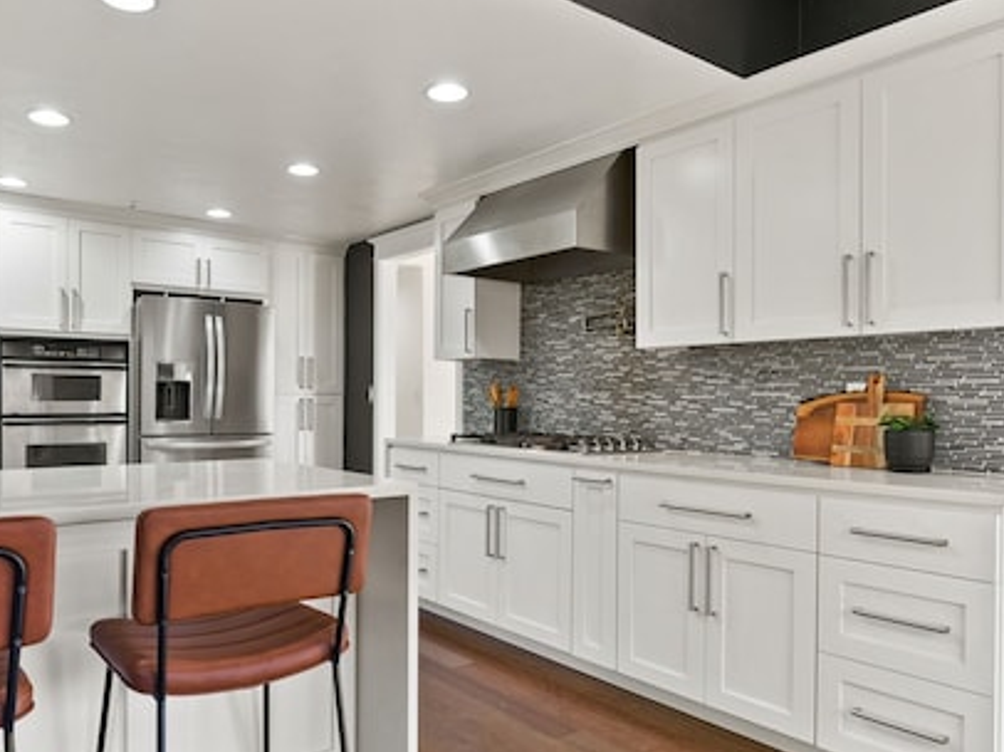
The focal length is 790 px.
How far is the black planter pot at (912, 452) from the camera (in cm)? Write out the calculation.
Endpoints: (884, 449), (935, 449)
Actual size ~ 16.0 cm
Size in pixels = 935 - 884 = 51 px
Depth = focal length * actual size / size in pixels = 790 * 16.0 / 51 = 247.8 cm
